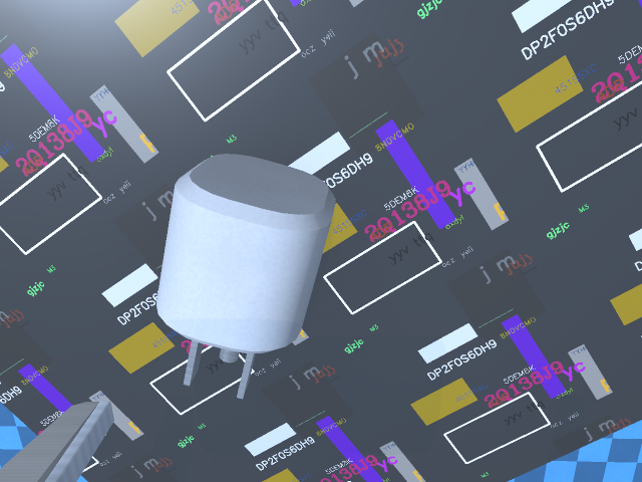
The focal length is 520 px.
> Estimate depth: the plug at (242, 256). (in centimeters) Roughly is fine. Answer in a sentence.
The plug at (242, 256) sits about 10 centimeters away.
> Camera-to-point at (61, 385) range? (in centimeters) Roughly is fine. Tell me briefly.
About 16 centimeters from the camera.
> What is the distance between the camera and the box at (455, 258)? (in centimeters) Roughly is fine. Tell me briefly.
Looks like 14 centimeters.
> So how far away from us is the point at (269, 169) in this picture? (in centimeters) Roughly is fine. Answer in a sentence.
The depth is 12 centimeters.
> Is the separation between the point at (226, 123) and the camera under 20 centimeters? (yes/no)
yes
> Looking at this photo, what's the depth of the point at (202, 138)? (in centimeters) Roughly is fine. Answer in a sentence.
The depth is 13 centimeters.
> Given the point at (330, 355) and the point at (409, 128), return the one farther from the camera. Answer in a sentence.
I think the point at (330, 355).
